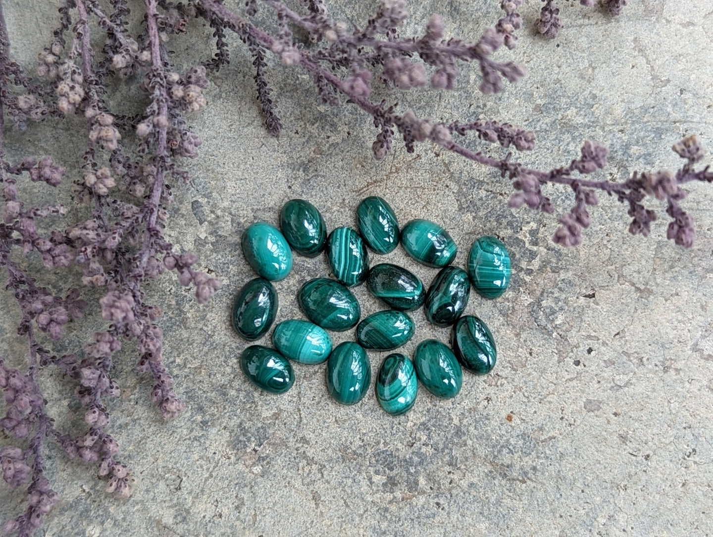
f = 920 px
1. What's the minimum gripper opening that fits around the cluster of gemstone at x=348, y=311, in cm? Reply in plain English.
5.7 cm
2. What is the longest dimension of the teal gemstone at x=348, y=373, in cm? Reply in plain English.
1.3 cm end to end.
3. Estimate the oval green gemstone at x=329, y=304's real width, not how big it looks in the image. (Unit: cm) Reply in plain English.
1.0 cm
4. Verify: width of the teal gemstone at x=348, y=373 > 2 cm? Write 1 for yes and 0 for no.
0
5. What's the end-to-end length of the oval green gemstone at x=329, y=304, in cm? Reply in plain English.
It's 1.5 cm long.
